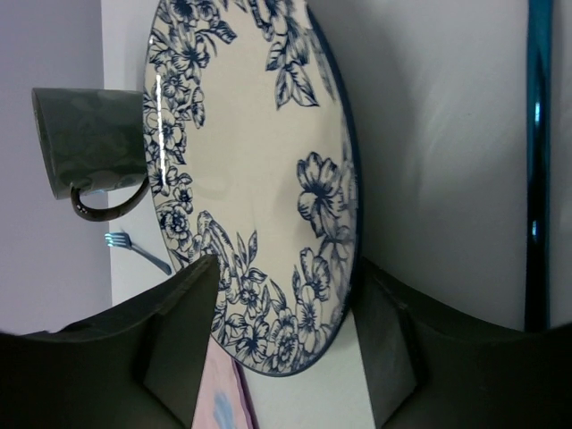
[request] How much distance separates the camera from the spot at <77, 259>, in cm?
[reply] About 65.8 cm.
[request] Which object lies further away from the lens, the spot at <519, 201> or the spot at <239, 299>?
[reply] The spot at <239, 299>.
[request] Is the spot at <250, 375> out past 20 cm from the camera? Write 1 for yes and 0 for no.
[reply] 1
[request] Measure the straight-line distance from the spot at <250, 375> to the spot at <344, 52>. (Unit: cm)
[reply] About 22.5 cm.
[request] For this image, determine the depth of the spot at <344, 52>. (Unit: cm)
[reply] About 13.6 cm.
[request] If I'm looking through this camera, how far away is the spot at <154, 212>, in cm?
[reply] About 37.1 cm.
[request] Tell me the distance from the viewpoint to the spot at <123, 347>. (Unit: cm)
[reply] About 6.4 cm.
